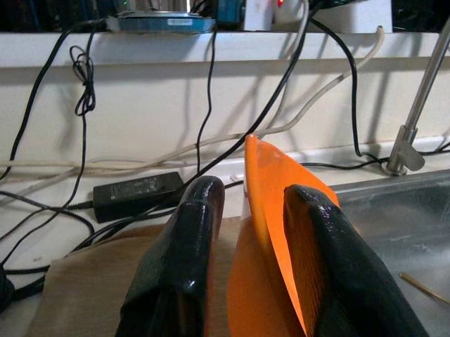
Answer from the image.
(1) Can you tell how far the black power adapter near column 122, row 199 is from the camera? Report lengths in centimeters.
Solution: 41.0 centimeters
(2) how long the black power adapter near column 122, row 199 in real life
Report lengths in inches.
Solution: 4.8 inches
